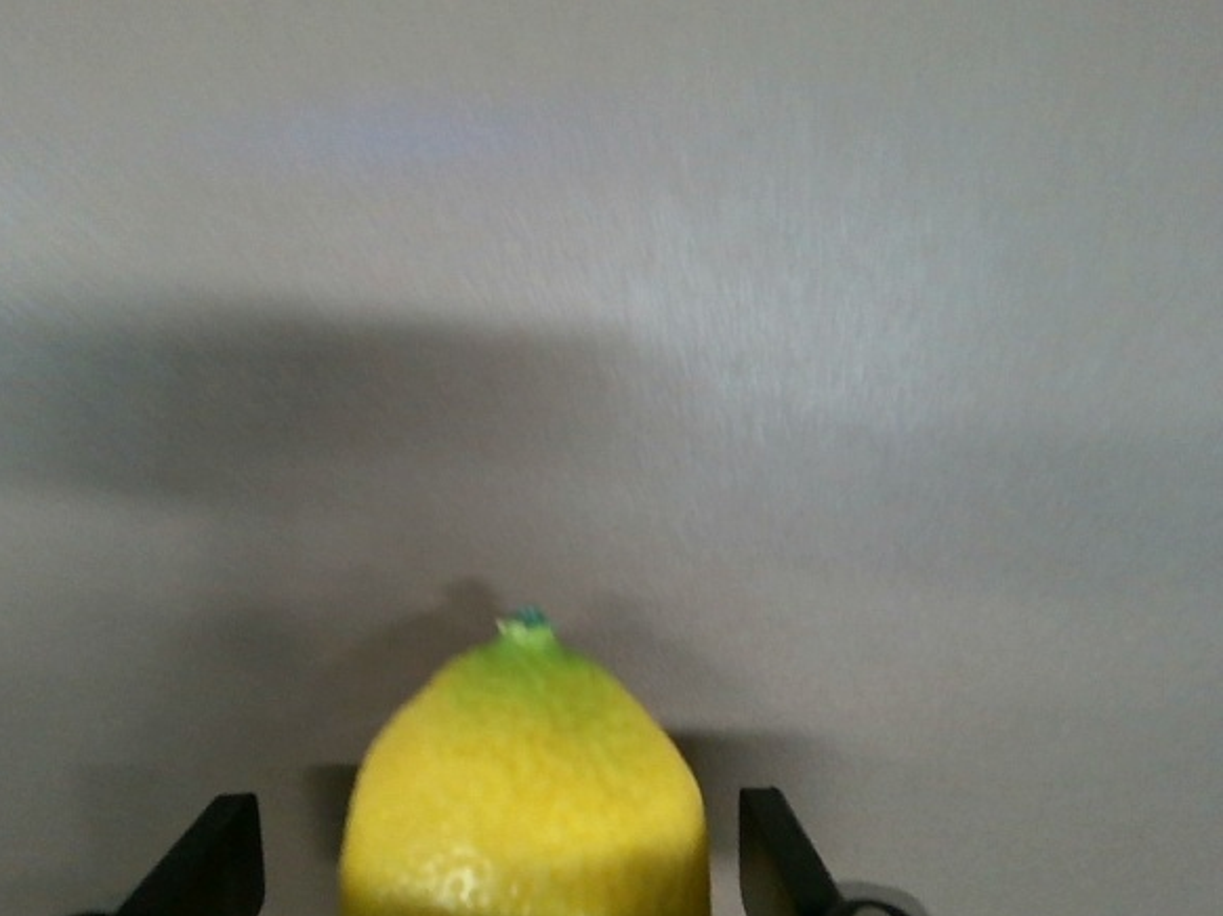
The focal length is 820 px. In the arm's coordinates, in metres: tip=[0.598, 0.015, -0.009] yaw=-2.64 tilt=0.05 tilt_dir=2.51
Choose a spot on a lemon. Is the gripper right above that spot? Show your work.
Lemon: at (526, 841)
Where the gripper would land: (502, 801)
Offset right in the picture ≈ 0.005 m
Offset up in the picture ≈ 0.024 m (measured in the arm's xy plane; from this camera angle, the point appears below the landing spot)
Picture right, in the arm's axes = (cos(yaw), sin(yaw)) = (cos(-2.64), sin(-2.64)) = (-0.877, -0.481)
Picture up, in the arm's axes = (-sin(yaw), cos(yaw)) = (0.481, -0.877)
Move = offset right × picture right + offset up × picture up = 0.005 × (-0.877, -0.481) + 0.024 × (0.481, -0.877) = (0.007, -0.023) m
Target = tip + move = (0.598, 0.015) + (0.007, -0.023) = (0.605, -0.008) m
Distance to move = √(0.007² + (-0.023)²) = 0.024 m
Lined up (within 0.02 m)? 0.024 ≥ 0.02, so no
